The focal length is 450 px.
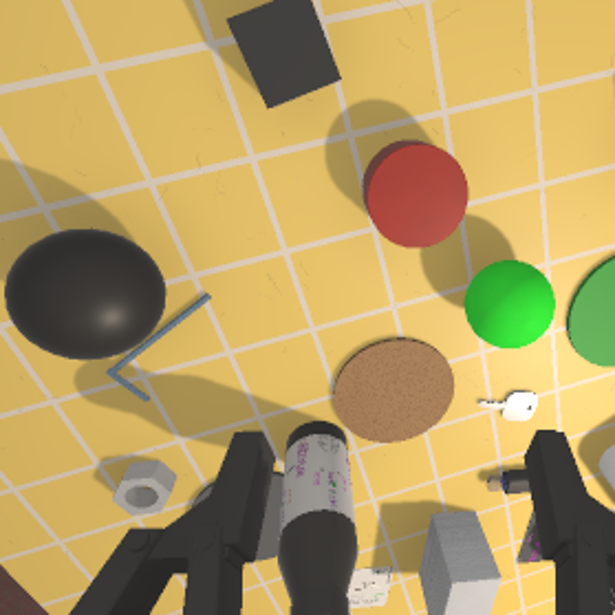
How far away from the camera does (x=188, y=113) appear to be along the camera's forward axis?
0.256m

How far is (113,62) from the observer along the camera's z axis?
249 mm

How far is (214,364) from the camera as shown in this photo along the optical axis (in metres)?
0.319

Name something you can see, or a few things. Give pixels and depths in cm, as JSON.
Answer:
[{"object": "coaster", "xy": [393, 391], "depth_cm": 32.2}, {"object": "hex key", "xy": [148, 344], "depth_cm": 31.0}, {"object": "cylinder", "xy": [415, 192], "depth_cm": 23.9}, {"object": "block", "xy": [285, 49], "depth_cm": 20.8}, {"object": "ball", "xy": [510, 305], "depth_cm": 23.9}, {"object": "bottle", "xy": [318, 536], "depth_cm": 25.0}]

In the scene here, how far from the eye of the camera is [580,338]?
0.988 feet

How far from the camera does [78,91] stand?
25.5cm

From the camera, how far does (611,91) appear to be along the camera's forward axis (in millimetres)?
236
